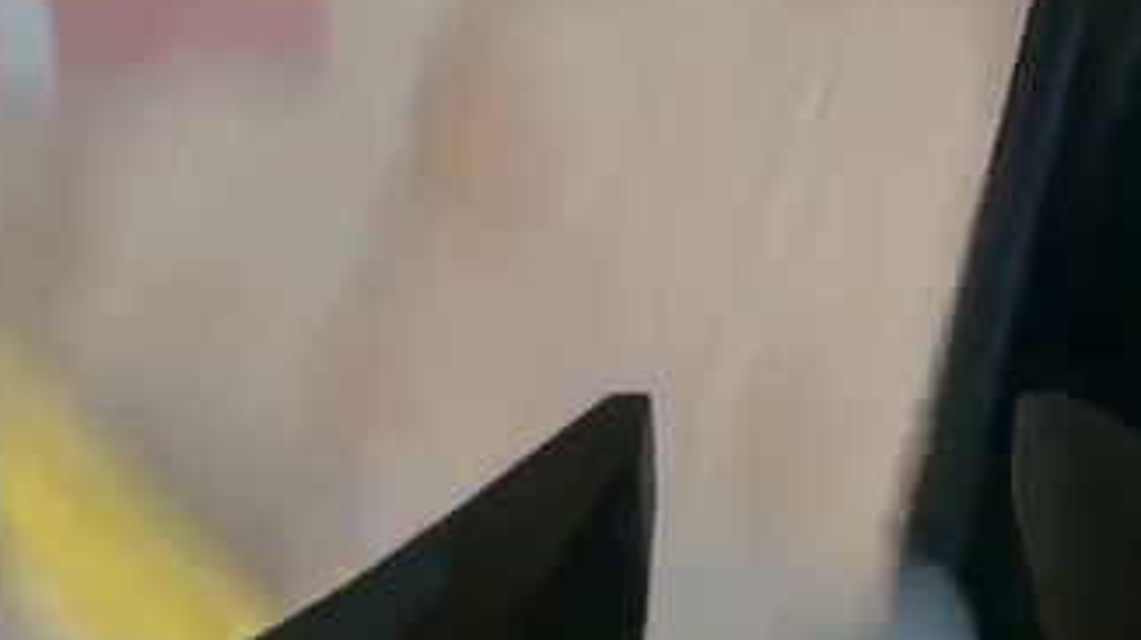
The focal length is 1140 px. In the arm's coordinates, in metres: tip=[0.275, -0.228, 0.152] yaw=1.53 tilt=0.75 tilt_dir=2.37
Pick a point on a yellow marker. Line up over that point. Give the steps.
Yellow marker: pixel (127, 589)
Where the gripper would land: (404, 463)
Error right in the picture ~ -0.050 m
Error up in the picture ~ -0.023 m
Picture right, in the arm's axes = (cos(yaw), sin(yaw)) = (cos(1.53), sin(1.53)) = (0.041, 0.999)
Picture up, in the arm's axes = (-sin(yaw), cos(yaw)) = (-0.999, 0.041)
Move = error right * picture right + error up * picture up = -0.050 * (0.041, 0.999) + (-0.023) * (-0.999, 0.041) = (0.021, -0.051) m
Target = tip + move = (0.275, -0.228) + (0.021, -0.051) = (0.296, -0.279) m
Distance to move = sqrt(0.021**2 + (-0.051)**2) = 0.055 m
Lined up already (within 0.02 m)? 0.055 >= 0.02, so no
